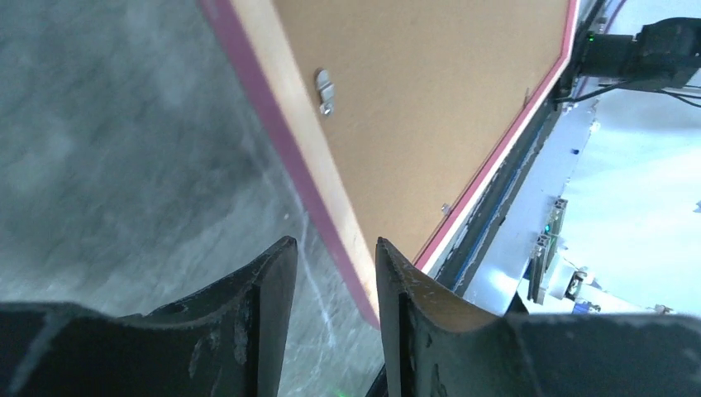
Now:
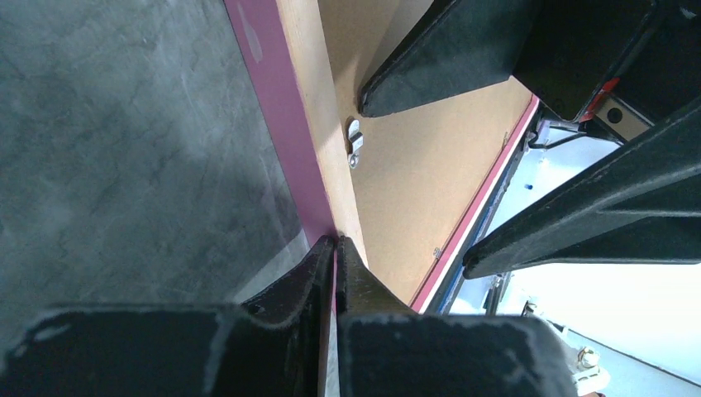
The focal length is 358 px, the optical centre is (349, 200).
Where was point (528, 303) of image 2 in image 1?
[577, 273]
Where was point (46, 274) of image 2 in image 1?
[62, 189]
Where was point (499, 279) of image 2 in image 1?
[541, 249]
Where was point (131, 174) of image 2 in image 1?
[119, 116]
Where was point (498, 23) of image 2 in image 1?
out of view
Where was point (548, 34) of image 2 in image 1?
out of view
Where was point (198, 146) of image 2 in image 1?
[174, 95]
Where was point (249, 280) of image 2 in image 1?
[237, 214]
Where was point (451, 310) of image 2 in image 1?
[478, 274]
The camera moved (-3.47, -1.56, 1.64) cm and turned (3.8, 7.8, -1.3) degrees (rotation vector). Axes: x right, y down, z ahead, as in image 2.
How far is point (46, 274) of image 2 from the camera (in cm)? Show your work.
In image 1: (62, 189)
Lens distortion: small
With the camera's turn undone = (62, 189) rotated by (-3.8, -7.8, 1.3) degrees = (-28, 205)
Shift in x = -28 − 46 = -74 px
Pixels from centre = -28 − 349 = -377 px
Depth = (focal length × move right − pixels from centre × move ahead) ÷ shift = (358 × (-3.47) − (-377) × 1.64) ÷ (-74) = (-1242.26 − (-618.28)) ÷ (-74) = -623.98 ÷ (-74) = 8.4 cm
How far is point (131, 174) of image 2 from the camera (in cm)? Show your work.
In image 1: (119, 116)
Lens distortion: small
With the camera's turn undone = (119, 116) rotated by (-3.8, -7.8, 1.3) degrees = (49, 127)
Shift in x = 49 − 131 = -82 px
Pixels from centre = 49 − 349 = -300 px
Depth = (focal length × move right − pixels from centre × move ahead) ÷ shift = (358 × (-3.47) − (-300) × 1.64) ÷ (-82) = (-1242.26 − (-492)) ÷ (-82) = -750.26 ÷ (-82) = 9.1 cm
